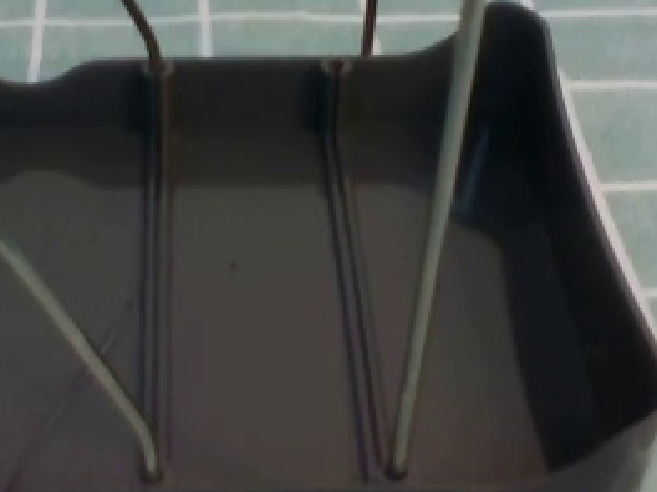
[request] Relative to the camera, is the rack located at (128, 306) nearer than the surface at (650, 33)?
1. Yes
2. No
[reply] 1
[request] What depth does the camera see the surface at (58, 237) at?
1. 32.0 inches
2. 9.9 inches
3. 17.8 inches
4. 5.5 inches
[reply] 3
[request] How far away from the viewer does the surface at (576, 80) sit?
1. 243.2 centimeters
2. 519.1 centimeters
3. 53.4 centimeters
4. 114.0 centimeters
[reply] 3
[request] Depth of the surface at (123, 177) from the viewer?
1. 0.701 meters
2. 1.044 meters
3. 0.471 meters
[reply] 3
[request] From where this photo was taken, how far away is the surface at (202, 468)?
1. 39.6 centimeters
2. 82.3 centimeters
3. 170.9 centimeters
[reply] 1
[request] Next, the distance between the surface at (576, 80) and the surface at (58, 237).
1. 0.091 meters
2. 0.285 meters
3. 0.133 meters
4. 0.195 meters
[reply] 4
